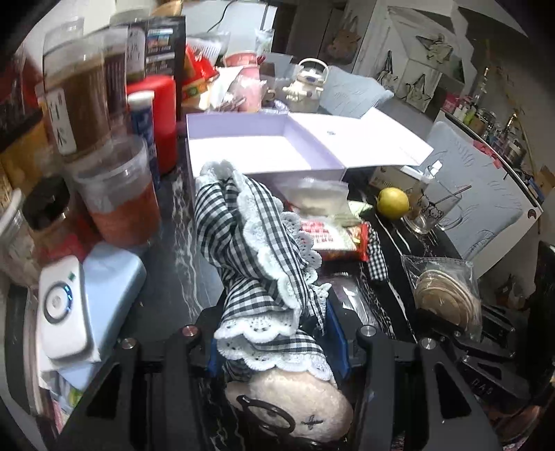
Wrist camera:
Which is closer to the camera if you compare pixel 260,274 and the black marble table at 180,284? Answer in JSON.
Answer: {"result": "pixel 260,274"}
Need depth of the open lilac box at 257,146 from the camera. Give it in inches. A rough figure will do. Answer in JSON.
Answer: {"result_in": 16}
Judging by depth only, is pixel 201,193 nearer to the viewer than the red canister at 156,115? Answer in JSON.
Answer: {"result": true}
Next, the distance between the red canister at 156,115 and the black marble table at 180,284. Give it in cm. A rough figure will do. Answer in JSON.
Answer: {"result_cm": 22}
